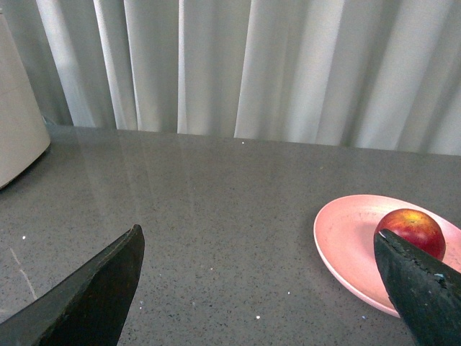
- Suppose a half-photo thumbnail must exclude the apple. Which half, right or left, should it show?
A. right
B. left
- B.
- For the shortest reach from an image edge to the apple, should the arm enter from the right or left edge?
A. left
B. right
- B.
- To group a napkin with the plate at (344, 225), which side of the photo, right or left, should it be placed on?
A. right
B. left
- A.
